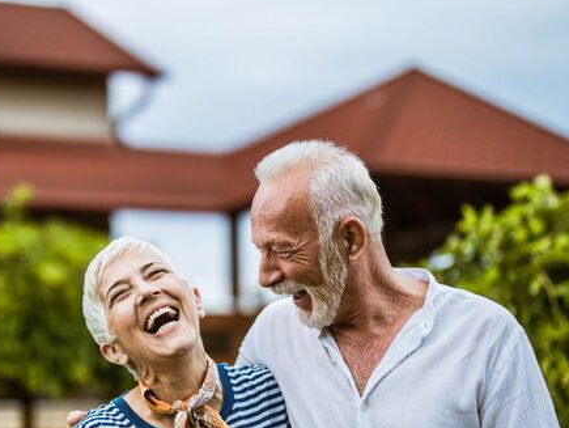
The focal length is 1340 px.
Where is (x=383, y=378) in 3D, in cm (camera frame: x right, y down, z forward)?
(20, 34, 277)

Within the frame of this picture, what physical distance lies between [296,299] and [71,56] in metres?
16.6

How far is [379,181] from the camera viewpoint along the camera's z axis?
1237cm

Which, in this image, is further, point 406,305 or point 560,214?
point 560,214

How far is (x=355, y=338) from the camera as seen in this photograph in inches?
113

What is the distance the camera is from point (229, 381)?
9.63 feet

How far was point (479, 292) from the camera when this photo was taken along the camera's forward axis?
5.59 meters

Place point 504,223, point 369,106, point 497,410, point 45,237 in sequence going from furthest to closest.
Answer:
point 369,106 > point 45,237 > point 504,223 > point 497,410

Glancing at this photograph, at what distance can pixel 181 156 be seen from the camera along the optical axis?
717 inches

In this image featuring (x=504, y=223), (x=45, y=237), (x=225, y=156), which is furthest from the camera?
(x=225, y=156)

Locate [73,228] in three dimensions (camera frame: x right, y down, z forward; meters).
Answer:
(-2.00, 0.14, 12.58)

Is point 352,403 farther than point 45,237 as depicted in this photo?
No

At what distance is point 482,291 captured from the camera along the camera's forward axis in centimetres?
566

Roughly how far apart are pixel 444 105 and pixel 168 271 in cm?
1144

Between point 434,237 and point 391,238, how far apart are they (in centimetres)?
111

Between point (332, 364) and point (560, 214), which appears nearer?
point (332, 364)

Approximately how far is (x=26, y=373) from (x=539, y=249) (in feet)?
21.1

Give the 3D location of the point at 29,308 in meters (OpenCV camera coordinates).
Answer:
(-2.14, 0.79, 11.10)

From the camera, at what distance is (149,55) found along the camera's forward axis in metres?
20.0

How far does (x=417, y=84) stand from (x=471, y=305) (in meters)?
11.7

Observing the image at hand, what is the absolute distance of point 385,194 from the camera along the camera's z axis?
13737mm

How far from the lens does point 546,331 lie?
5492mm

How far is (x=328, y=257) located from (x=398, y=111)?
34.9 feet
